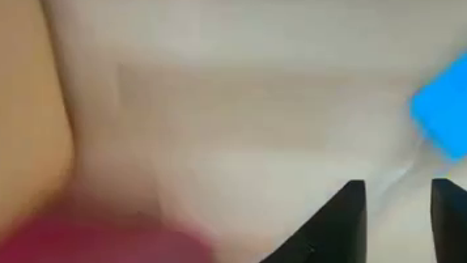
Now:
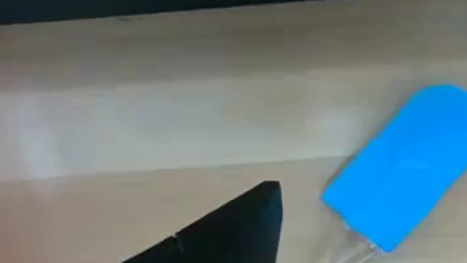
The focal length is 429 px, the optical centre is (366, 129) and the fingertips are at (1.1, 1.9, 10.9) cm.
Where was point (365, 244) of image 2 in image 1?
[437, 151]
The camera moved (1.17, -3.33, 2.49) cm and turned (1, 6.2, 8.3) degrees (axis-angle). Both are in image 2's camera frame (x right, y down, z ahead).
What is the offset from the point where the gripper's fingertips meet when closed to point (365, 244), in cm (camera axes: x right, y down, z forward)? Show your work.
Same point in image 1: (437, 151)
Lens distortion: small
Corrected for the turn = (437, 151) rotated by (-1, -6.2, -8.3) degrees = (393, 151)
Parallax in y = 151 - 244 = -93 px
Pixels from centre = 151 - 129 = 22 px
Depth = (focal length * move down - pixels from centre * move ahead) / parallax = (429 * (-3.33) - 22 * 2.49) / (-93) = (-1428.57 - 54.78) / (-93) = -1483.35 / (-93) = 15.9 cm
Right of the camera = (x - centre x) * depth / focal length = (365 - 366) * 15.9 / 429 = 0.0 cm
Down from the camera = (y - centre y) * depth / focal length = (244 - 129) * 15.9 / 429 = 4.3 cm
Offset = (right, down, depth) - fingertips = (0.0, 4.3, 15.9) - (1.1, 1.9, 10.9) = (-1.1, 2.4, 5.0) cm
If I closed now, would that point be between the fingertips? no
